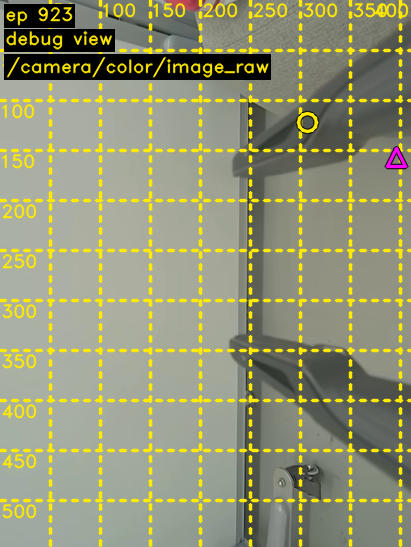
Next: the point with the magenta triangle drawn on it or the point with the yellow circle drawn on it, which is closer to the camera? The point with the yellow circle drawn on it
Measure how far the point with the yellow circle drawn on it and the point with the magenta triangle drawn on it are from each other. 0.564 meters
